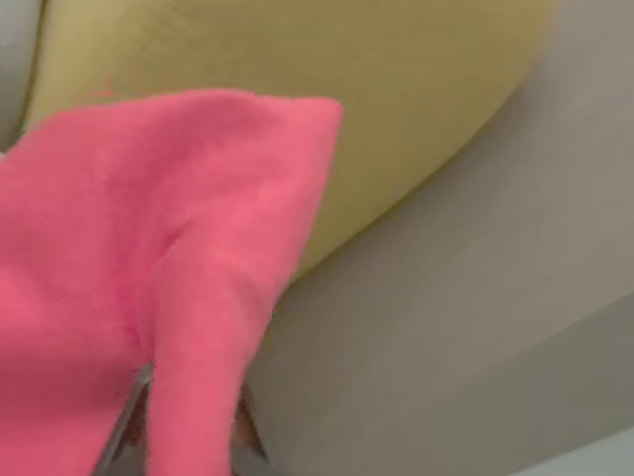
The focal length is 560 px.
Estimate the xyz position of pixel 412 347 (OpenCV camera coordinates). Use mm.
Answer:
(83, 98, 519)

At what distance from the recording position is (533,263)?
1.581 ft

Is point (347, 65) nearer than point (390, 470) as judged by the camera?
Yes

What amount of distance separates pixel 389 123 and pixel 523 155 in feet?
0.376

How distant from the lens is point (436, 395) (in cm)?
48.9

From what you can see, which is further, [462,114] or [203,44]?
[462,114]

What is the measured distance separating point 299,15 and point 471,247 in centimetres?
23.7

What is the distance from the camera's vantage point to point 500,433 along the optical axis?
56.4 cm

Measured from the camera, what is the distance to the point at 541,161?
0.510m

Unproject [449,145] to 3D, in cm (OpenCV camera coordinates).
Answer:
(10.7, -7.5, 53.1)

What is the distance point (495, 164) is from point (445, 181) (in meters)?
0.044

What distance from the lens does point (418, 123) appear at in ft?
1.651

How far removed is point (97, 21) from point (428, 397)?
0.411 meters

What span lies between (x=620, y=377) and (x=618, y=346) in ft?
0.191

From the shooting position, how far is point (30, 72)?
539 mm

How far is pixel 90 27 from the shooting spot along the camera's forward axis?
456 millimetres

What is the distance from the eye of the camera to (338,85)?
18.03 inches

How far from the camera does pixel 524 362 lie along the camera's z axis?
474 mm

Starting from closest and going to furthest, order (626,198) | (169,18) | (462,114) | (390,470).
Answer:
(169,18) → (626,198) → (462,114) → (390,470)

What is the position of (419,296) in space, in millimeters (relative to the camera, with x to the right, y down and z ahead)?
(89, 54, 533)

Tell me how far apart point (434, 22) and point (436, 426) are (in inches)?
12.96

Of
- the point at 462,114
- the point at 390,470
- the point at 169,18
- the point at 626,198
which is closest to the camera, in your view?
the point at 169,18

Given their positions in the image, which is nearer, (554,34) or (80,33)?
(80,33)
